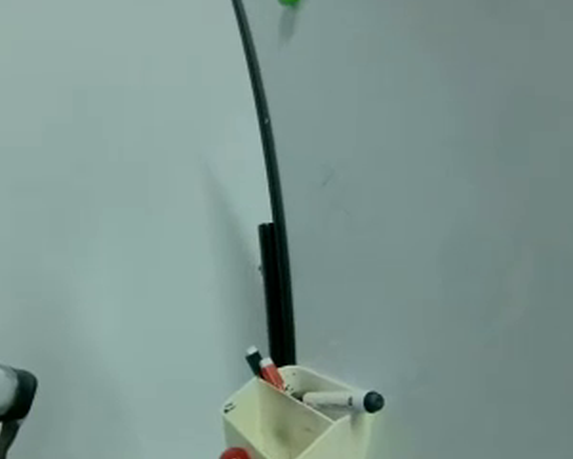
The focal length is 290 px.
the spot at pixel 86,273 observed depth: 21.1 inches
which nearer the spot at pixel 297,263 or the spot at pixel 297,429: The spot at pixel 297,429
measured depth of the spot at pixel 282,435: 9.1 inches
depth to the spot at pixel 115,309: 21.9 inches
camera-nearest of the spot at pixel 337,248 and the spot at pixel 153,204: The spot at pixel 337,248
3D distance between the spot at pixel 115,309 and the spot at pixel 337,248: 21.3 inches
